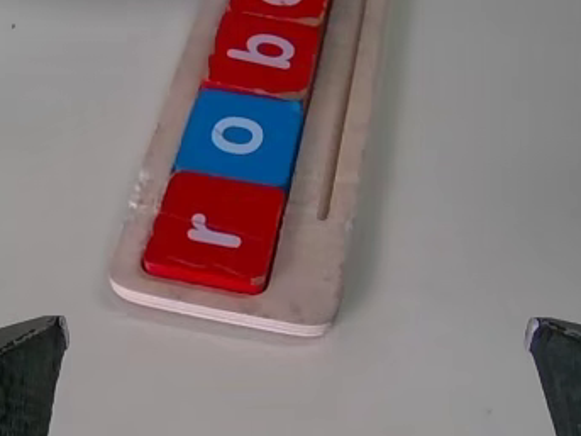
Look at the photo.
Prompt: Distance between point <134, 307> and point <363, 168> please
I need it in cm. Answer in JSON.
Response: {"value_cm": 8}

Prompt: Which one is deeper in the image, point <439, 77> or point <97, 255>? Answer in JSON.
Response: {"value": "point <439, 77>"}

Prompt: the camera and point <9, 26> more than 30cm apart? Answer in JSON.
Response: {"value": false}

